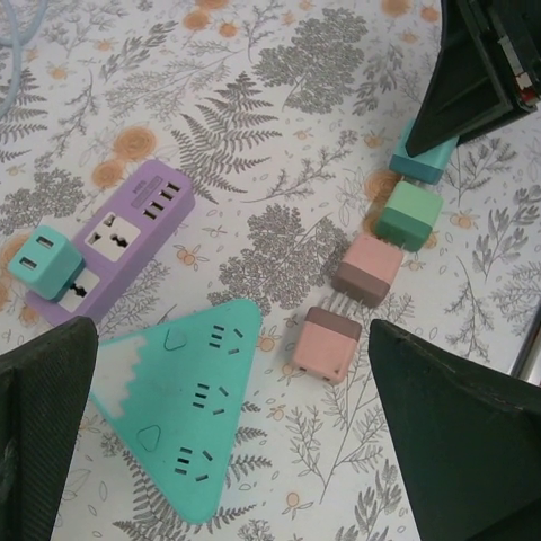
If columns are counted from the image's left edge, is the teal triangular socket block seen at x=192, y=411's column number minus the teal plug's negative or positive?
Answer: Positive
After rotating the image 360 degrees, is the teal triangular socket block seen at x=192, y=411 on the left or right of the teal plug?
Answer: Right
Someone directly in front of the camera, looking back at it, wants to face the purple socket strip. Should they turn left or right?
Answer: Right
